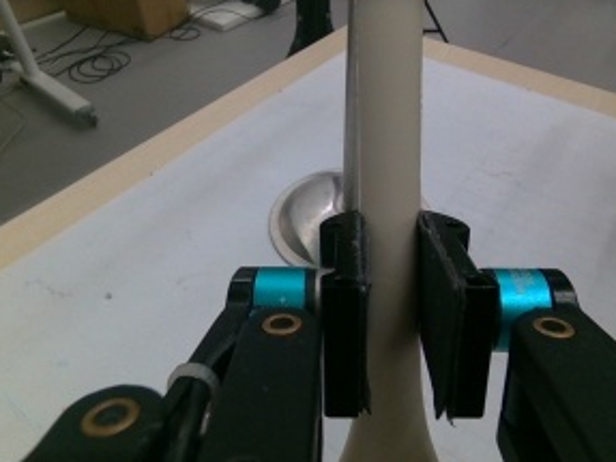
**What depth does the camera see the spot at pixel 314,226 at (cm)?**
41.5

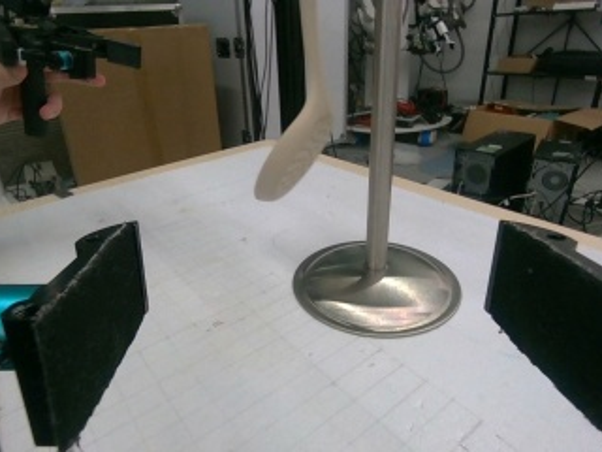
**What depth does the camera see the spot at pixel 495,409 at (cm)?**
25.8

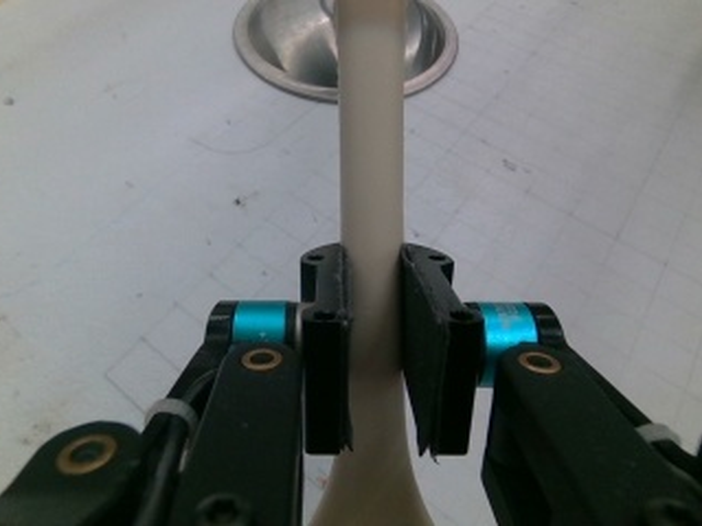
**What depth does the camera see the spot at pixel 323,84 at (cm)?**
28.3

